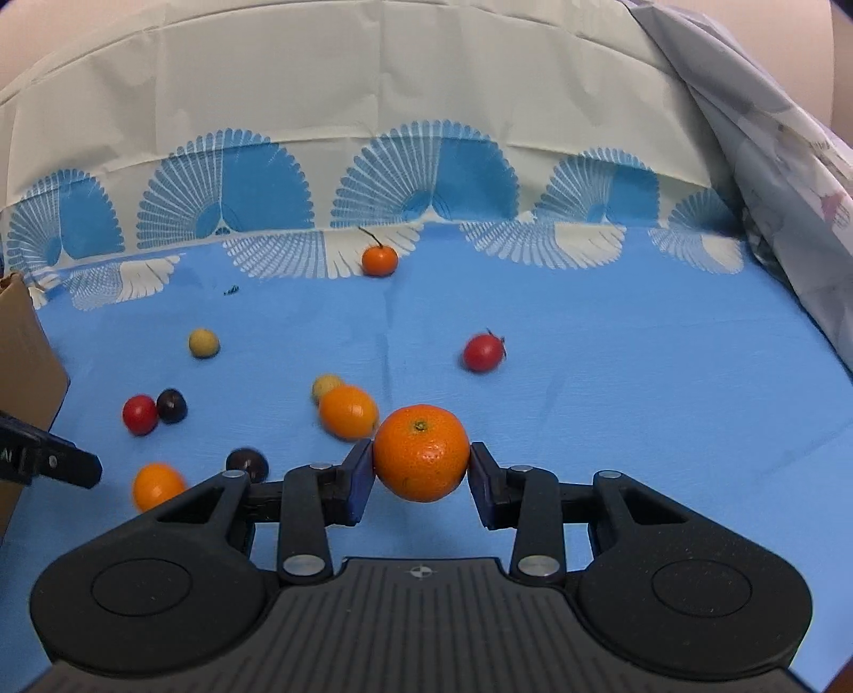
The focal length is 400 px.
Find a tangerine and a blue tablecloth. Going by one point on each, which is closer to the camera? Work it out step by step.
Tangerine: at (421, 472), depth ≈ 12.4 cm
Blue tablecloth: at (640, 400), depth ≈ 28.1 cm
Compare the depths: 12.4 < 28.1
Answer: tangerine
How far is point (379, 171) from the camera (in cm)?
49.7
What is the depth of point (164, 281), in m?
0.409
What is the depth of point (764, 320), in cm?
38.5
